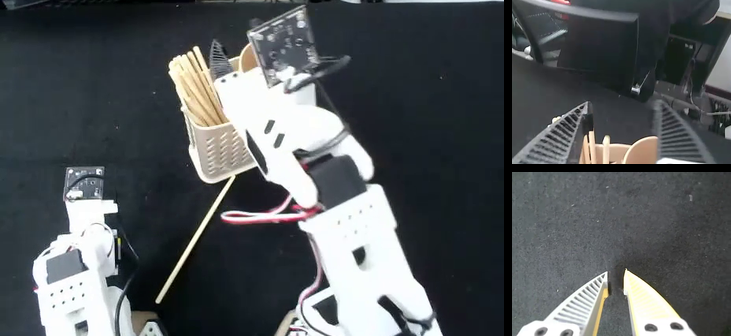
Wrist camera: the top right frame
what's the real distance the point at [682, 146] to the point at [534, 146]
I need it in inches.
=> About 2.5 inches.
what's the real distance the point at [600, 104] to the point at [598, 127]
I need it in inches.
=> About 2.5 inches.
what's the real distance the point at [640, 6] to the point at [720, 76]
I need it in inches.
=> About 53.8 inches.
